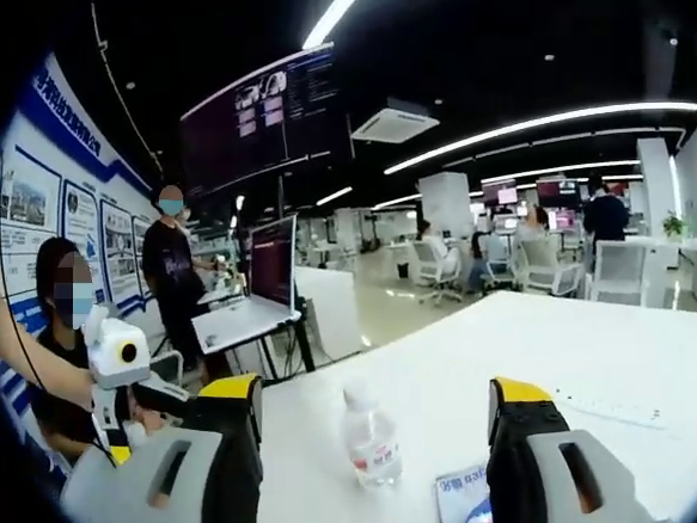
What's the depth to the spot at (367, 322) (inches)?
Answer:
It's about 122.5 in away.
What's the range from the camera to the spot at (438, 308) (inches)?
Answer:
About 124.2 in.
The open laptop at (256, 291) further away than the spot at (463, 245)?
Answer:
Nope
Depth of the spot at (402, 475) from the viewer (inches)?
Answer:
It's 9.7 in away.
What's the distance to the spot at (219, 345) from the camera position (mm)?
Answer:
I'd say 481 mm.
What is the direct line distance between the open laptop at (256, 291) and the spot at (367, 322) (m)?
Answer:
My estimate is 2.462 m.
